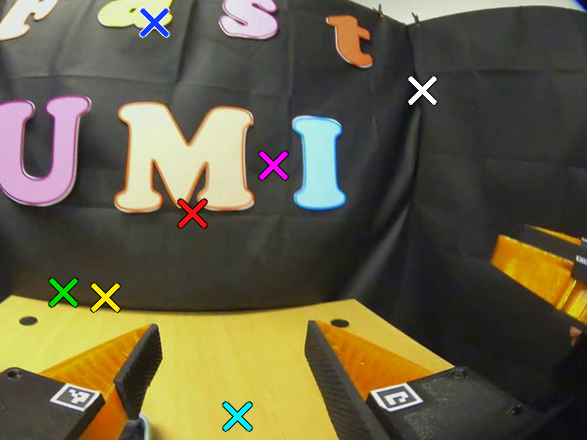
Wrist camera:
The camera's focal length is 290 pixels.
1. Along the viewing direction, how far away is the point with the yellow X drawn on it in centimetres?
58.1 centimetres
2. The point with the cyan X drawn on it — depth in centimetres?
34.9 centimetres
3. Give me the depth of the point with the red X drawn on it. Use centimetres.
64.1 centimetres
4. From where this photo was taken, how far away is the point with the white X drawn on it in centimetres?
82.0 centimetres
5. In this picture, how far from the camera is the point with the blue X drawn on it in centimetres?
48.0 centimetres
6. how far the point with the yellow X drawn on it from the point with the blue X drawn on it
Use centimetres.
81.5 centimetres
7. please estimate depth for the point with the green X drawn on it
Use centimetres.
52.4 centimetres
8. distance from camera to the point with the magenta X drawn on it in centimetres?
69.9 centimetres
